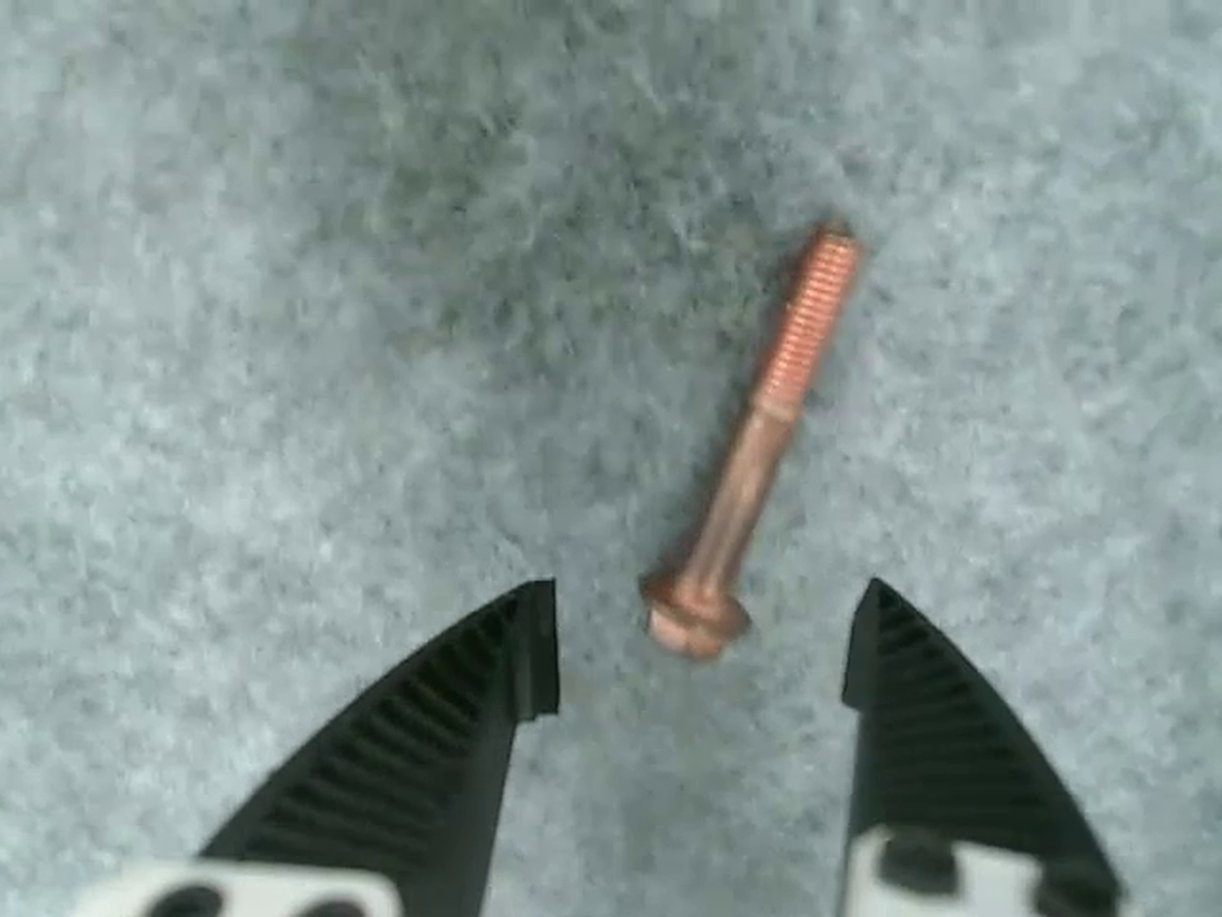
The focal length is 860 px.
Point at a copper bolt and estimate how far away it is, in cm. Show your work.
Position in the image: (749, 453)
Edges: (678, 652), (809, 239)
Apparent size = √((809 - 678)² + (652 - 239)²) = 433 px
True size ≈ 7.4 cm
Depth = focal length · true size / apparent size = 860 · 7.4 / 433 = 14.7 cm
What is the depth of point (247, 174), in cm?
14.2
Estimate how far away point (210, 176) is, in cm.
14.2
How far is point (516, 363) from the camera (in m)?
0.15
